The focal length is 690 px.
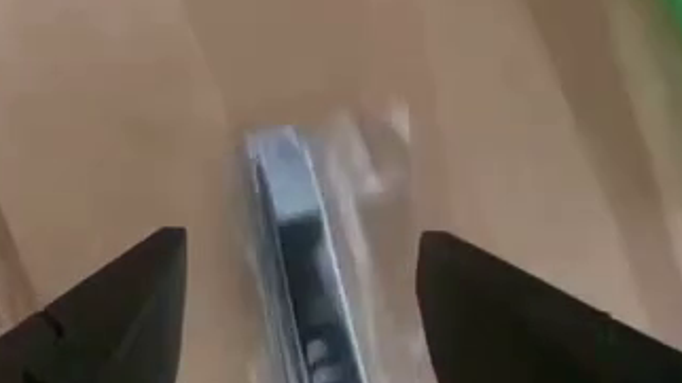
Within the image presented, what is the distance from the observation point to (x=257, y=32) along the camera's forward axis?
5.34 inches

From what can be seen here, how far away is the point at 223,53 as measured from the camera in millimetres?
133

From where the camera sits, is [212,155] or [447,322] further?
[212,155]

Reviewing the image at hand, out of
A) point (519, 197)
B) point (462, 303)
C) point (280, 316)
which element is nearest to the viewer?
point (462, 303)

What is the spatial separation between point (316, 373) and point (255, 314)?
0.055 feet

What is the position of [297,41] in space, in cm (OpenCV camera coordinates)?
(-0.9, -3.1, 13.9)

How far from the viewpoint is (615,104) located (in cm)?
16.9

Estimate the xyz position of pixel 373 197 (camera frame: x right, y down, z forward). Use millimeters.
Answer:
(6, 1, 148)

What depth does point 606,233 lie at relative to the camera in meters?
0.172

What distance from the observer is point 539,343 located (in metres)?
0.074

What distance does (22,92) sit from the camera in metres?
0.120

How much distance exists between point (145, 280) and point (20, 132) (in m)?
0.056

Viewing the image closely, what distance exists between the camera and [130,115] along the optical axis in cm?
12.8

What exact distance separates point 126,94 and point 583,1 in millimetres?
106

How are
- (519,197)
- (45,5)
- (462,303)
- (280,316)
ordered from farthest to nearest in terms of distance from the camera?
(519,197), (280,316), (45,5), (462,303)

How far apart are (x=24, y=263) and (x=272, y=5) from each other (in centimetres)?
7.0

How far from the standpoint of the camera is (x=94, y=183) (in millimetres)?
127

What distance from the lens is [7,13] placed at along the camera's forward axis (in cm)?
11.8

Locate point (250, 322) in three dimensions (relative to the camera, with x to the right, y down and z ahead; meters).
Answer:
(-0.019, 0.027, 0.142)

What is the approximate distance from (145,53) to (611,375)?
0.097 metres

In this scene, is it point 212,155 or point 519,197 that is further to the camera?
point 519,197

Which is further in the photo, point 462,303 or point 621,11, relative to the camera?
point 621,11

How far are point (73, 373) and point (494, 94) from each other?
11.8 cm
